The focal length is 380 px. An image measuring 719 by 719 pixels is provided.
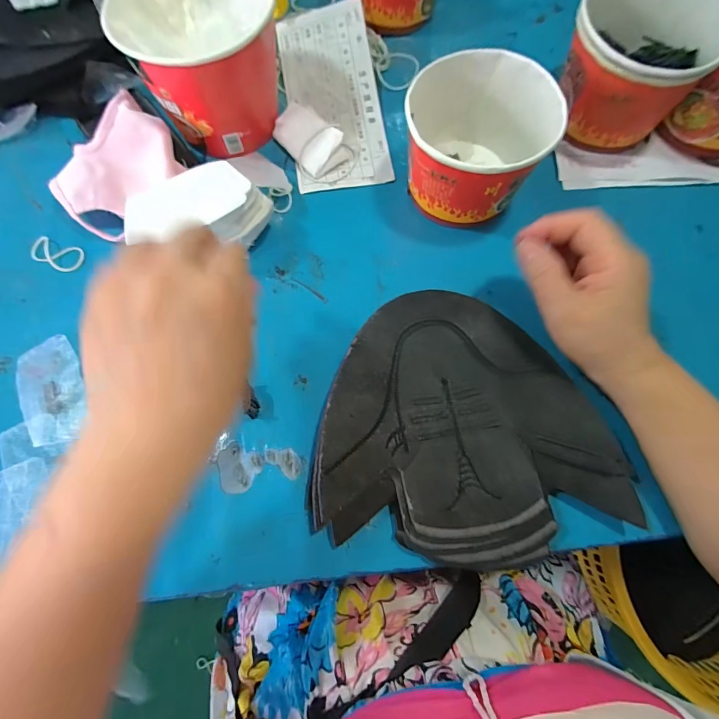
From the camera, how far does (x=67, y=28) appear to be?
378 mm

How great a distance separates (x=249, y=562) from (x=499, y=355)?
239 mm

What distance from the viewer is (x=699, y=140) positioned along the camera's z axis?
369 millimetres

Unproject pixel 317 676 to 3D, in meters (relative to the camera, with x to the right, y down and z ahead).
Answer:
(-0.034, 0.252, 0.304)

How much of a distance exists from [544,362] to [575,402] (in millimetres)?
35

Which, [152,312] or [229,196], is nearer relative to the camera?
[152,312]

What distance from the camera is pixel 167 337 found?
0.16 m

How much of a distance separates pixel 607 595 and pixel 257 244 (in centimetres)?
93.3

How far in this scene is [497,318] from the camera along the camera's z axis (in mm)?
311

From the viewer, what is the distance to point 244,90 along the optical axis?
0.34 m

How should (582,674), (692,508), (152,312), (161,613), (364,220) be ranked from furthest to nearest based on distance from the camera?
(161,613)
(364,220)
(692,508)
(582,674)
(152,312)

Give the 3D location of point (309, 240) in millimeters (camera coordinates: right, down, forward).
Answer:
(-47, -111, 356)

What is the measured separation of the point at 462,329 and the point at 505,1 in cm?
43.9

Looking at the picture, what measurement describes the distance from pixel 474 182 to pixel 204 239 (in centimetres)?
20.8

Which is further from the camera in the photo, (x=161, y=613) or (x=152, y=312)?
(x=161, y=613)

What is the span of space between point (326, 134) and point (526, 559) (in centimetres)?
39.1

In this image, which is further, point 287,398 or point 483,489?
point 287,398

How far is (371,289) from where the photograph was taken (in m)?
0.34

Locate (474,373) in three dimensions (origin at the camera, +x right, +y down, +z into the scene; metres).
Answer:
(0.086, 0.011, 0.290)

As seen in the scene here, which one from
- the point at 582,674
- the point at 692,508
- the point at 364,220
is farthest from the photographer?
the point at 364,220

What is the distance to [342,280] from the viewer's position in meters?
0.34

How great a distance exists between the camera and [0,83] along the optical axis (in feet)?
1.16

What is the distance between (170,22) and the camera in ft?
1.07
